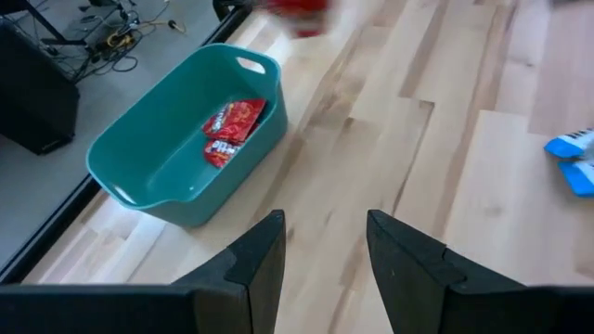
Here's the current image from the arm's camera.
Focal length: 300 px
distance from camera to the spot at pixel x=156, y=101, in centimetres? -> The spot at pixel x=156, y=101 sits about 35.8 centimetres away.
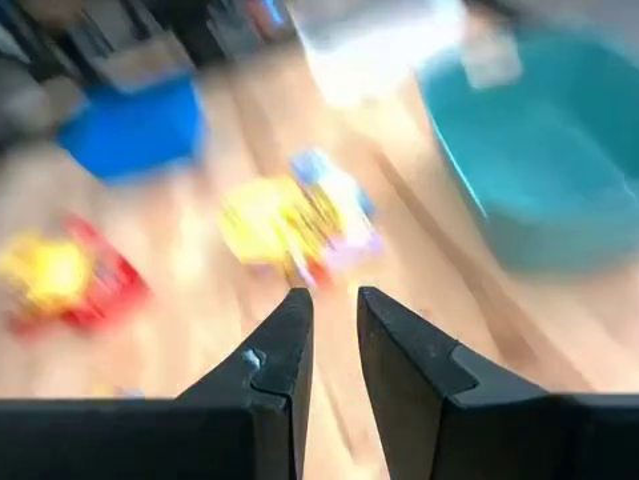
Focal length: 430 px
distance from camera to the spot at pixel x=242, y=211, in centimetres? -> The spot at pixel x=242, y=211 sits about 36.2 centimetres away.
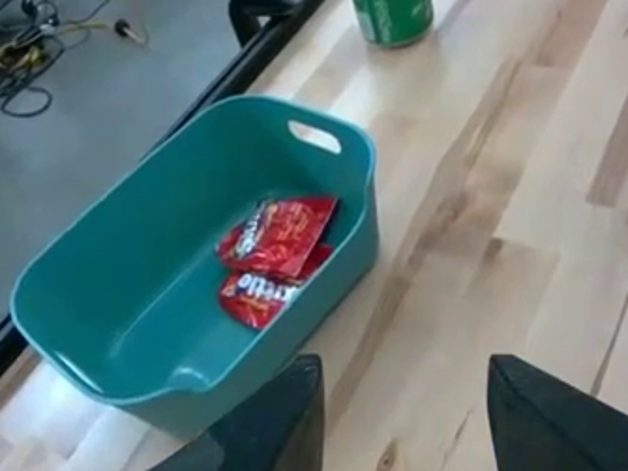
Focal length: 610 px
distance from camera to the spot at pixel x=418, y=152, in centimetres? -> The spot at pixel x=418, y=152 sits about 44.7 centimetres away.
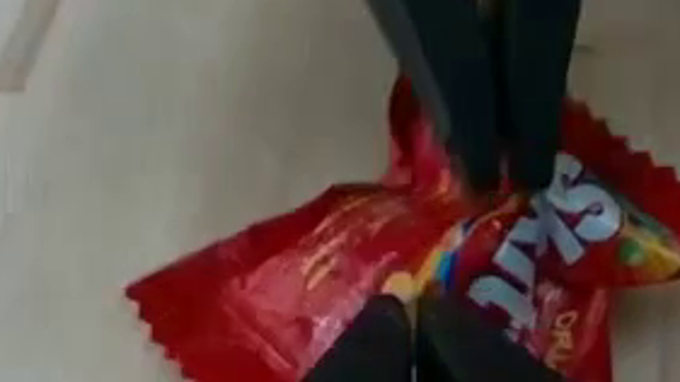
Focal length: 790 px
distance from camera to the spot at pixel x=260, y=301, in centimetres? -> The spot at pixel x=260, y=301 sits about 12.5 centimetres away.
